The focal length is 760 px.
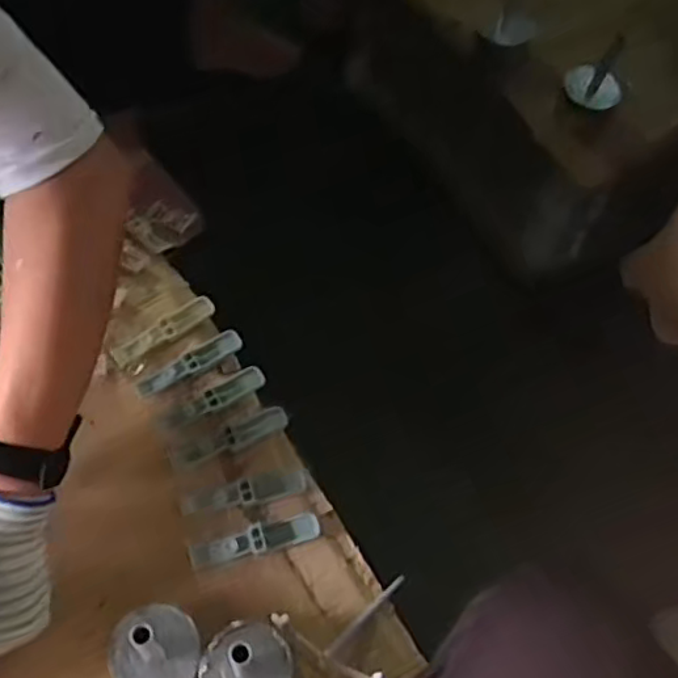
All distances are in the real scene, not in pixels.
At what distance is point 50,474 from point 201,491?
0.130 meters

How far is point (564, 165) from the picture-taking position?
3.424ft

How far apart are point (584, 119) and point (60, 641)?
0.846 meters

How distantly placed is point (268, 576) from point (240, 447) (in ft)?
0.344

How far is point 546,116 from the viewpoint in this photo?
3.338ft

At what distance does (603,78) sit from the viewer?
3.100ft

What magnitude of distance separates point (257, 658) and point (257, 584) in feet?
0.265

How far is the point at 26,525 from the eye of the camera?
49.9cm

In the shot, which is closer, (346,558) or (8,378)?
(8,378)

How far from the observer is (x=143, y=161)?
1168mm

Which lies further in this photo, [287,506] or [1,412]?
[287,506]

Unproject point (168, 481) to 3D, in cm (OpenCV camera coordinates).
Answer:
(-13.8, 11.6, 60.6)

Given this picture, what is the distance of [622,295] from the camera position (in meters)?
1.185

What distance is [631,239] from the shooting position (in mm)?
1081

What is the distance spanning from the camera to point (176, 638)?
51.6cm

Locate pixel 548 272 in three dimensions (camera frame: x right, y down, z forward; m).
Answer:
(0.347, -0.111, 1.309)

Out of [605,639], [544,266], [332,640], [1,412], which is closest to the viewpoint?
[605,639]

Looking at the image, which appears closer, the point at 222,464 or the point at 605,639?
the point at 605,639

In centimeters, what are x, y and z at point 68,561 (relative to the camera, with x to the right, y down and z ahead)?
(-21.3, 17.5, 58.3)

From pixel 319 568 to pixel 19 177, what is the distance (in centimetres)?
36.0

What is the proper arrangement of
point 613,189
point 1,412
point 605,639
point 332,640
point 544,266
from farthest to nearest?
point 544,266
point 613,189
point 332,640
point 1,412
point 605,639

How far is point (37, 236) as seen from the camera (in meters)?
0.492

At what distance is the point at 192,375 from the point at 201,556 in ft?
0.519
